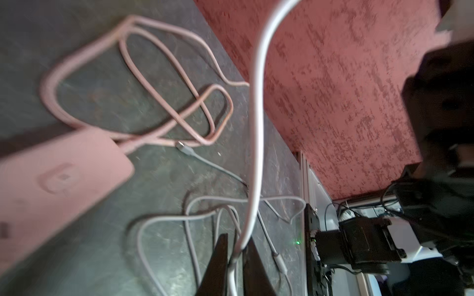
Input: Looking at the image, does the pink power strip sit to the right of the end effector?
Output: No
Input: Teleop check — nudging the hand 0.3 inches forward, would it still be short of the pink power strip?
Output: Yes
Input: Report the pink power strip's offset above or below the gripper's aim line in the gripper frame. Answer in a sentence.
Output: In the eye-in-hand camera, the up/down gap between the gripper's aim and the pink power strip is 1.1 inches up.
